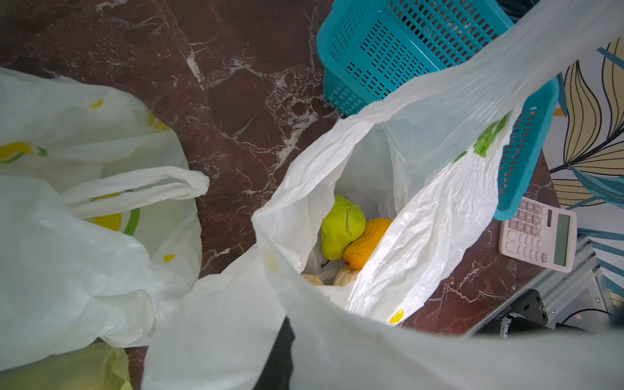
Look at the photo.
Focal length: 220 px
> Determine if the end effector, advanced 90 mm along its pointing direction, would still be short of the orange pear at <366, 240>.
Yes.
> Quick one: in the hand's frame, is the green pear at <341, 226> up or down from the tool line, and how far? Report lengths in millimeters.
Down 81 mm.
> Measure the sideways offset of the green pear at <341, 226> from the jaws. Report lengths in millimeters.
Right 40 mm.
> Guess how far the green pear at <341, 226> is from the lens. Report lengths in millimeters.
293 mm.
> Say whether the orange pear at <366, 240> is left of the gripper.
No.
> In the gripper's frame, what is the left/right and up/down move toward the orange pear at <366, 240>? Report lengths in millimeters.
Right 75 mm, then down 99 mm.
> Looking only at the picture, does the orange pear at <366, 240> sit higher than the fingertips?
Yes.
